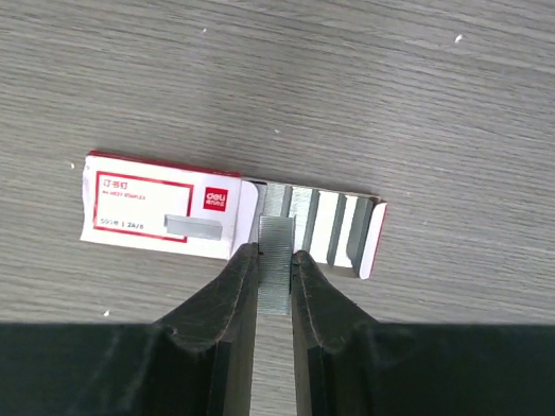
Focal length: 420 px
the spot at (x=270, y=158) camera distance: 0.193 m
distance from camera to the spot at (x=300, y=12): 0.180 m
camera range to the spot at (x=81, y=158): 0.189 m
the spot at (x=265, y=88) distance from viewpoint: 0.186 m
